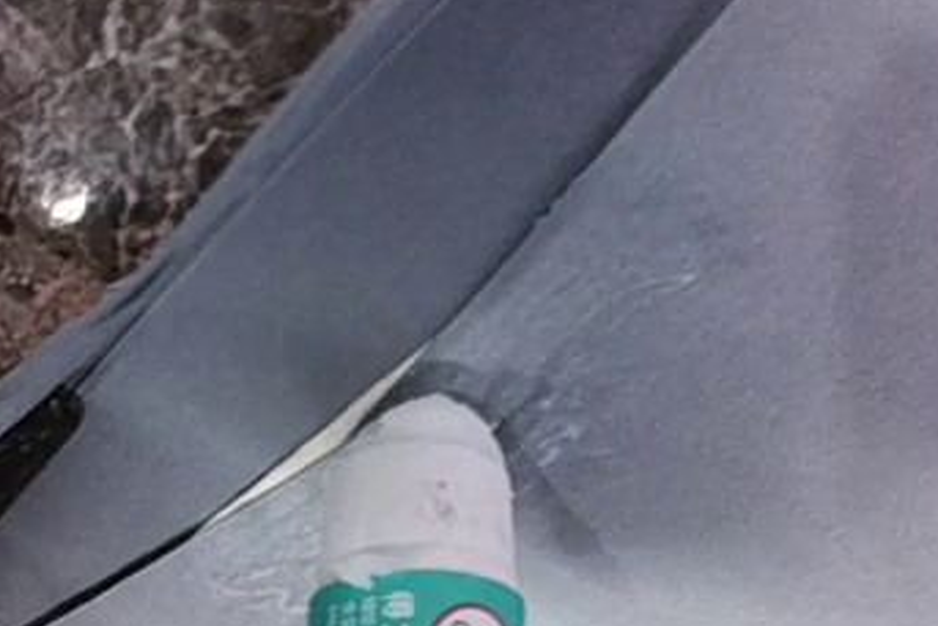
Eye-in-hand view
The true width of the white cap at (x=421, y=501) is 2.0 centimeters.
